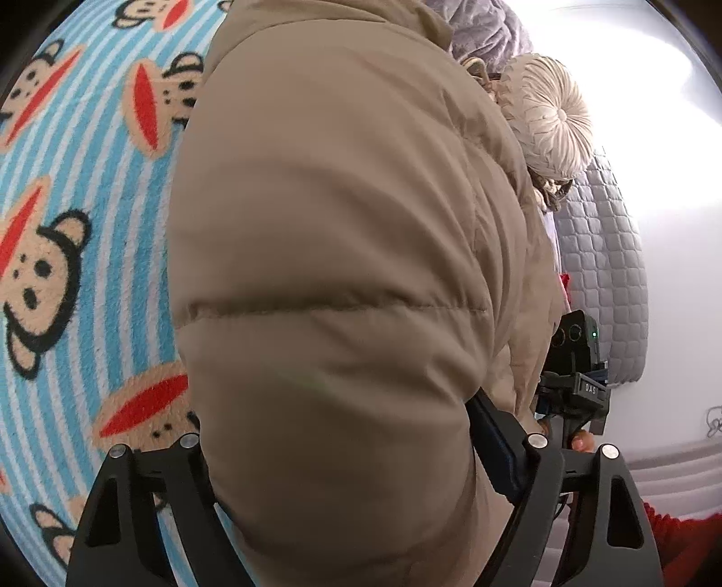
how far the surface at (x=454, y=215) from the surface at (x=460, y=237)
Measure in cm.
0.7 centimeters.
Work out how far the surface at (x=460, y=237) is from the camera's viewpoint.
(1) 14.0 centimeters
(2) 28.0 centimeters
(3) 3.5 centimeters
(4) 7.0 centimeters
(4)
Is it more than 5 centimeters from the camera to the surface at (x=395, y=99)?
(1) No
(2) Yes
(2)
